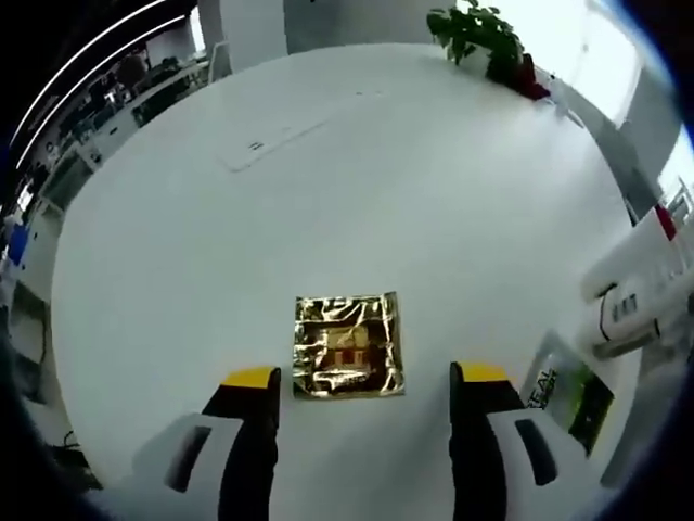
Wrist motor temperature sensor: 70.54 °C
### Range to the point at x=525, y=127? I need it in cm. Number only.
30.9

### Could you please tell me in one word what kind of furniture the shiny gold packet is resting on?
Table

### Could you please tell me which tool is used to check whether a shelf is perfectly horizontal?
A spirit level

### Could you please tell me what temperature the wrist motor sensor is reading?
The wrist motor temperature sensor is reading 70.54 °C.

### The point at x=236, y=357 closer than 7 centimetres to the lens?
No.

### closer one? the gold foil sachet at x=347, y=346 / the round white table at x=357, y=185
gold foil sachet

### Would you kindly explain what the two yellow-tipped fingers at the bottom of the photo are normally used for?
They are normally used for gripping and picking up objects.

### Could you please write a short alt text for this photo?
A gripper with yellow-tipped fingers approaches a shiny gold packet on a white surface, with a green plant in the background.

